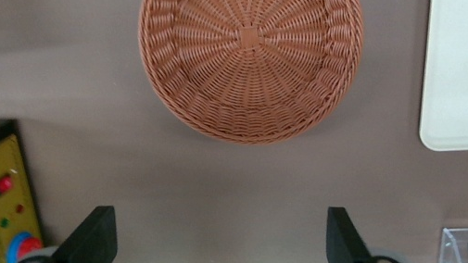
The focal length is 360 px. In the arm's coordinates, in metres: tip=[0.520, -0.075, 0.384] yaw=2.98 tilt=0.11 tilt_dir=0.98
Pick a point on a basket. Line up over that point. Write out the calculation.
Basket: pixel (251, 32)
Going straight down, the gripper lands at: (253, 65)
Gap right in the picture ≈ -0.002 m
Gap up in the picture ≈ 0.047 m
Picture right, in the arm's axes = (cos(yaw), sin(yaw)) = (cos(2.98), sin(2.98)) = (-0.987, 0.161)
Picture up, in the arm's axes = (-sin(yaw), cos(yaw)) = (-0.161, -0.987)
Move = gap right * picture right + gap up * picture up = -0.002 * (-0.987, 0.161) + 0.047 * (-0.161, -0.987) = (-0.006, -0.047) m
Target = tip + move = (0.520, -0.075) + (-0.006, -0.047) = (0.514, -0.122) m
Length of the move = sqrt((-0.006)^2 + (-0.047)^2) = 0.047 m
Lined up before moving (within 0.02 m)? 0.047 >= 0.02, so no
